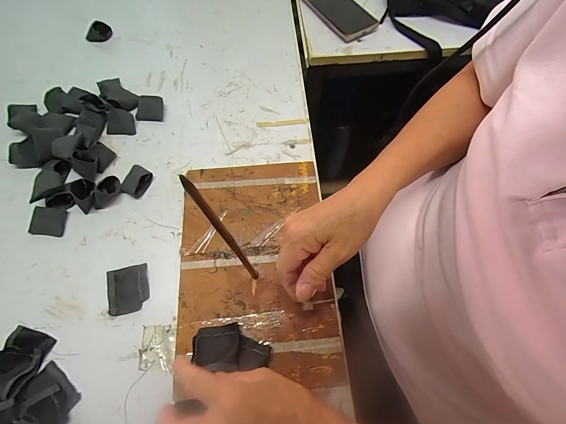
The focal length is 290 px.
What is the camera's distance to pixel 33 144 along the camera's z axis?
0.40 metres

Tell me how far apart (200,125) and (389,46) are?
355 mm

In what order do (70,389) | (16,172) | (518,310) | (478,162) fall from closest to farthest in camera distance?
(518,310)
(478,162)
(70,389)
(16,172)

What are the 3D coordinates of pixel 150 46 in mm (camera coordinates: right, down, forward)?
(-234, -292, 506)

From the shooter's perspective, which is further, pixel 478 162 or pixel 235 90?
pixel 235 90

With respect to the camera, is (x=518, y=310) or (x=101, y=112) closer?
(x=518, y=310)

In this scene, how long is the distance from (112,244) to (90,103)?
216mm

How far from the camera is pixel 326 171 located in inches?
38.35

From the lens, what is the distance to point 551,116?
0.18m

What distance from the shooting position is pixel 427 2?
521mm

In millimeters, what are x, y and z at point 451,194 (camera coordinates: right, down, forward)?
(160, -16, 274)

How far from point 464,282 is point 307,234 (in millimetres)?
126

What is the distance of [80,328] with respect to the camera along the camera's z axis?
329 mm

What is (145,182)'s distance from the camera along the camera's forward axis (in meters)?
0.40

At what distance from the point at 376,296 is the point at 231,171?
0.24m

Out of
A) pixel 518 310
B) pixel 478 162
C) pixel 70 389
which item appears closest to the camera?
pixel 518 310

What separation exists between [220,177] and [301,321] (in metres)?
0.21

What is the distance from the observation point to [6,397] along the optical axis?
0.28 metres

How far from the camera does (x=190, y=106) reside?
0.46 m

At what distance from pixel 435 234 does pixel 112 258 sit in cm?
37.3

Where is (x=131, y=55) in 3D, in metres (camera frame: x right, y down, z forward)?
(-0.262, -0.272, 0.498)

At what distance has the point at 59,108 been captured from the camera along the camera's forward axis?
1.460 feet
